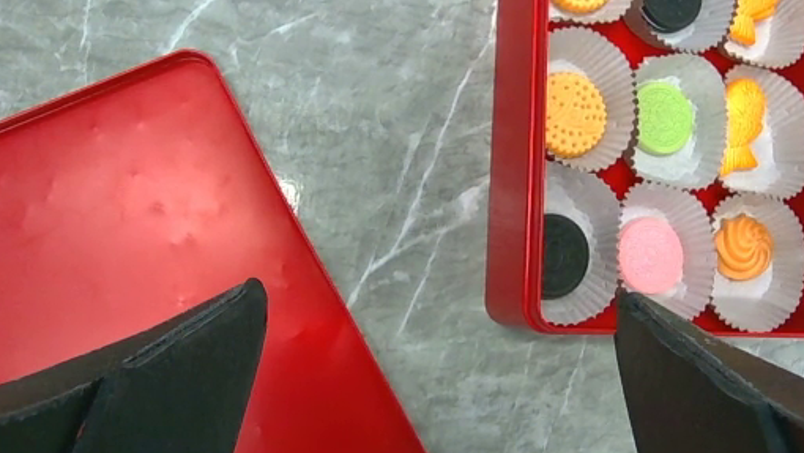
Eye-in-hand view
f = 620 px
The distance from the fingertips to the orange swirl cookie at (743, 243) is 0.289 m.
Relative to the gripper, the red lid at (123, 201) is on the left.
